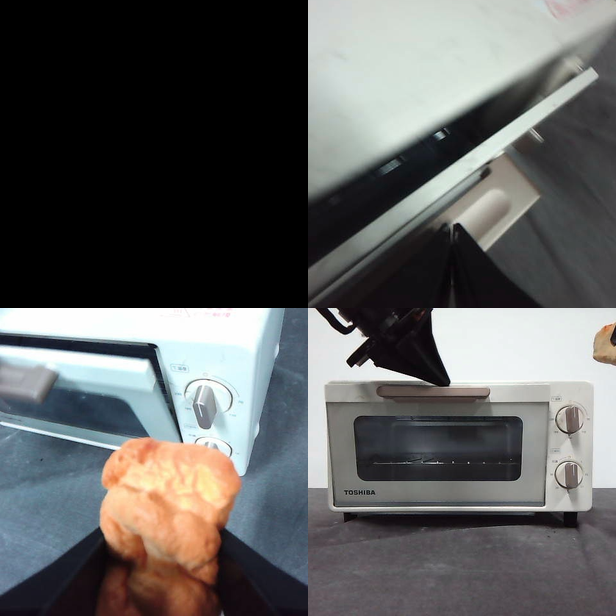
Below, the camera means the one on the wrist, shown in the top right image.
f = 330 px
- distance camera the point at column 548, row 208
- 37.5 cm
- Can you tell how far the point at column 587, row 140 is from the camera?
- 44.8 cm
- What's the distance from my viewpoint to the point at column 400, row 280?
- 8.1 cm
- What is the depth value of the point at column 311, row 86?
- 12.2 cm
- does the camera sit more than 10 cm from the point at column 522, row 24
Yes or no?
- yes
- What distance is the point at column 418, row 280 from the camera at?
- 8.1 cm
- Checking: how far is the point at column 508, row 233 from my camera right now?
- 34.5 cm
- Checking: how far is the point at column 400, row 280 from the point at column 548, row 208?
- 31.5 cm
